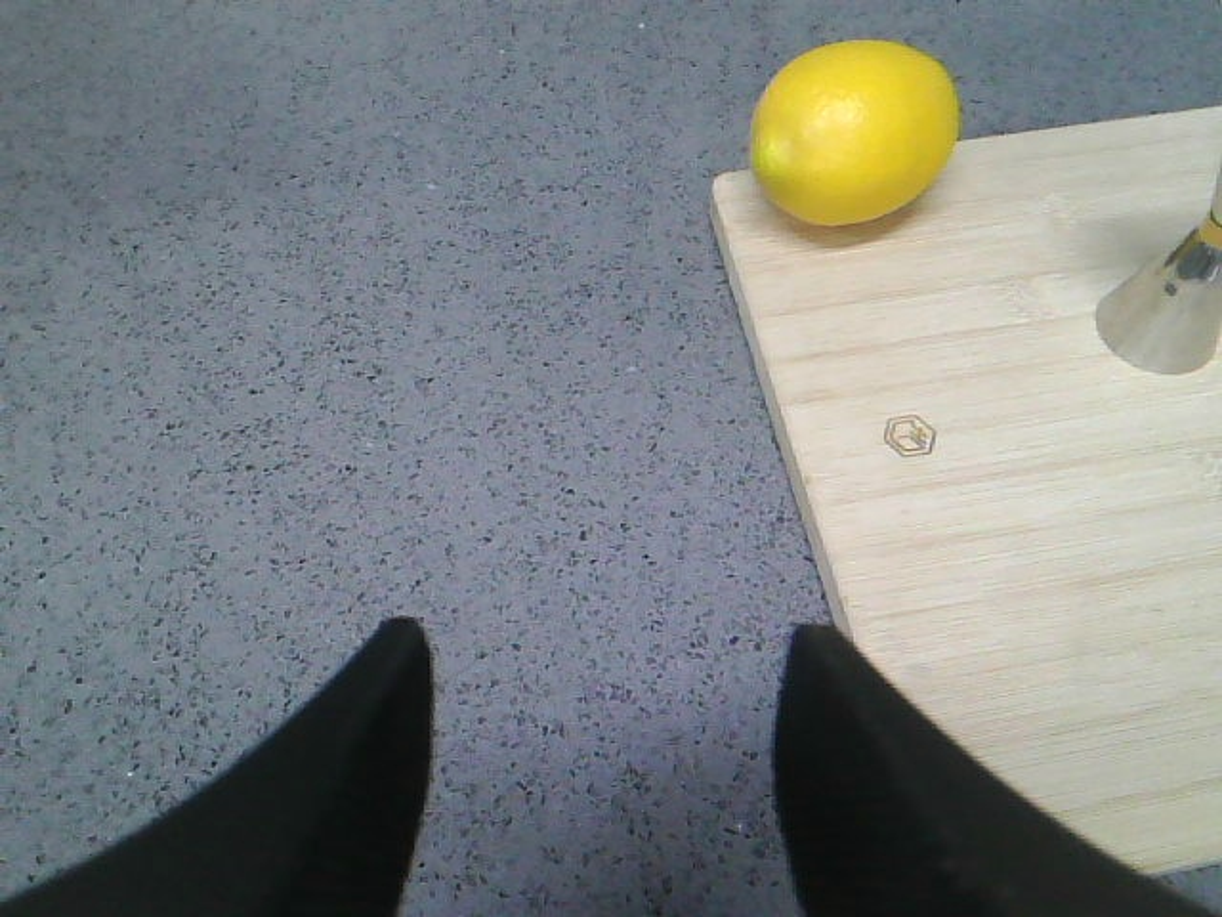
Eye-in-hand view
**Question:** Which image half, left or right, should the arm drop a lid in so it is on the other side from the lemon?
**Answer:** Left

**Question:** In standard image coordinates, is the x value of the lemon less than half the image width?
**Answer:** No

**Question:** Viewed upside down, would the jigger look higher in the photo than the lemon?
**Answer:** Yes

